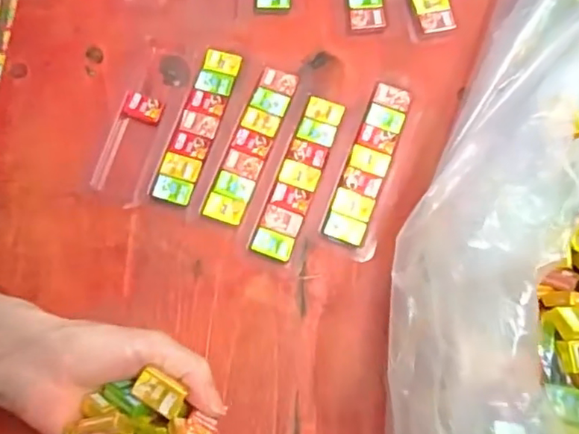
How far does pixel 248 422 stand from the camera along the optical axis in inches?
13.50

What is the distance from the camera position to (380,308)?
1.194 feet

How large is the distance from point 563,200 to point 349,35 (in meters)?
0.20

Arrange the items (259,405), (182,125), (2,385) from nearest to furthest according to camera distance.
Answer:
(2,385) → (259,405) → (182,125)

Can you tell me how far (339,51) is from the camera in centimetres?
41.5

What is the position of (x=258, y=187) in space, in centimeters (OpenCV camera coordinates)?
(-2.1, -2.0, 37.4)

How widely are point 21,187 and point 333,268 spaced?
22.2cm

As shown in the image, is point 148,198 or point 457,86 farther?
point 457,86

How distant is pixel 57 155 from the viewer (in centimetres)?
38.5

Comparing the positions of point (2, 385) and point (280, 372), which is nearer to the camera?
point (2, 385)

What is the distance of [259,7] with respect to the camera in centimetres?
41.8

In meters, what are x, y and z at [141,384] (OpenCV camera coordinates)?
(-0.076, 0.086, 0.282)

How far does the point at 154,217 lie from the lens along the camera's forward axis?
14.62 inches

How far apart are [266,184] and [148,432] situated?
170 millimetres

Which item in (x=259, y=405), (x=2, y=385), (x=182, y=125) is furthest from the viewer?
(x=182, y=125)

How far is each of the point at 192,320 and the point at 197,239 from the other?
5.3 cm

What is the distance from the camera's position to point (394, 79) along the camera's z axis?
408mm

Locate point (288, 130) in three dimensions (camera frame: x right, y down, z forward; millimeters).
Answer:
(-1, -60, 388)

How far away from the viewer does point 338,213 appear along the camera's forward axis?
372 millimetres

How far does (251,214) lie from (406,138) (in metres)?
0.12

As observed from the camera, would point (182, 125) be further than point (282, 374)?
Yes

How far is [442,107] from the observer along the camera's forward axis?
1.331 feet

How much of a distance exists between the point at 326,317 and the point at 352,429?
0.226 ft
